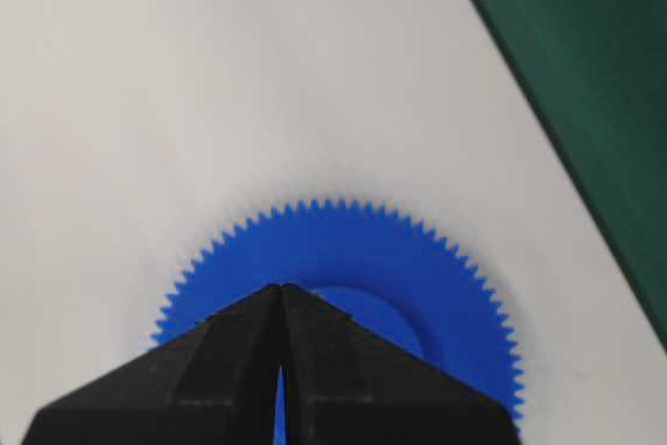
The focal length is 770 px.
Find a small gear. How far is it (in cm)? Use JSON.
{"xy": [407, 269], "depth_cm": 27.4}
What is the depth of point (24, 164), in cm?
30.1
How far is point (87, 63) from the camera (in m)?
0.312
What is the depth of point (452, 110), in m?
0.303
